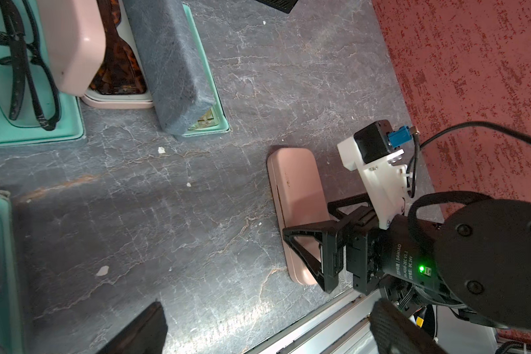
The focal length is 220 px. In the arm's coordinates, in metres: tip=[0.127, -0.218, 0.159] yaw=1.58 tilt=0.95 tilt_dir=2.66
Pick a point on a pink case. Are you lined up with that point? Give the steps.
Pink case: pixel (293, 171)
Spot straight below the gripper: (184, 286)
Error right in the image ≈ 0.115 m
Error up in the image ≈ 0.126 m
Image right, in the arm's axes = (cos(yaw), sin(yaw)) = (cos(1.58), sin(1.58)) = (-0.009, 1.000)
Image up, in the arm's axes = (-sin(yaw), cos(yaw)) = (-1.000, -0.009)
Move = error right · image right + error up · image up = 0.115 · (-0.009, 1.000) + 0.126 · (-1.000, -0.009) = (-0.127, 0.114) m
Target = tip + move = (0.127, -0.218) + (-0.127, 0.114) = (0.000, -0.104) m
Distance to move = √((-0.127)² + 0.114²) = 0.171 m
Lined up (within 0.02 m)? 0.171 ≥ 0.02, so no
